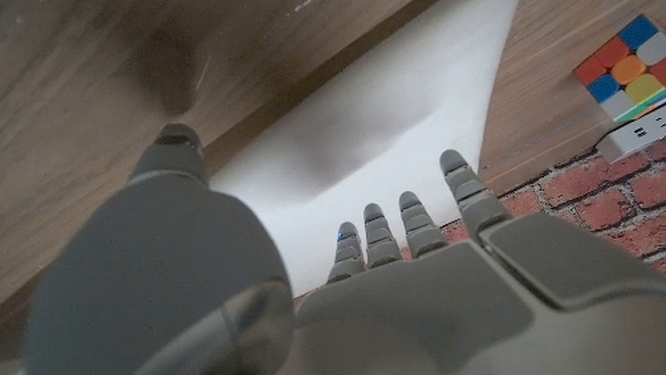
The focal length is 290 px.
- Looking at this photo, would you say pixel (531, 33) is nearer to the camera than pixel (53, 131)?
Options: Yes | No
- No
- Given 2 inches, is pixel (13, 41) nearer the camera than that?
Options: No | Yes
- No
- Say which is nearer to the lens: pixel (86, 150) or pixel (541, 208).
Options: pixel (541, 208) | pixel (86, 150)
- pixel (86, 150)
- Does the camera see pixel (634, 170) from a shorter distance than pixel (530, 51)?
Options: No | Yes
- No
